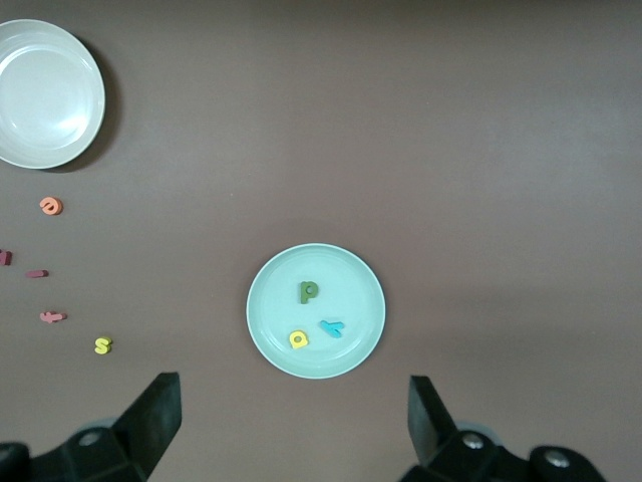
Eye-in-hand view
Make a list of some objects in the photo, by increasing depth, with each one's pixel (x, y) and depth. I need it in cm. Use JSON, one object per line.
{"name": "white plate", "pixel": [52, 98], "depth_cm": 55.7}
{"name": "turquoise plate", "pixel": [314, 310], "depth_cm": 57.4}

